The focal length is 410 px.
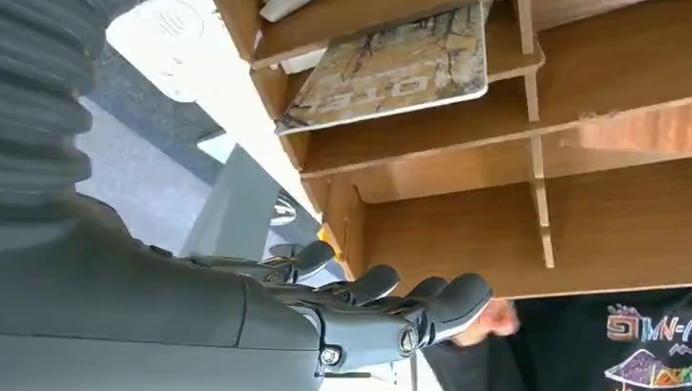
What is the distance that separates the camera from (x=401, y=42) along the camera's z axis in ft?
0.414

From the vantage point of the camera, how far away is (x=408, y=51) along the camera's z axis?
0.119m

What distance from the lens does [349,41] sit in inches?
5.66

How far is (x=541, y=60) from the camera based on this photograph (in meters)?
0.133

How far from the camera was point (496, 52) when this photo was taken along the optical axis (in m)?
0.143

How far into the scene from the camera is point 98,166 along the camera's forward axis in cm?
182.8

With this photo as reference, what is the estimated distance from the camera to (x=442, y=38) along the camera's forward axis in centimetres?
11.7

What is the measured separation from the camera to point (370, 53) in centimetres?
12.8

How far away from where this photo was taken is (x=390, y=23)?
13.6 centimetres
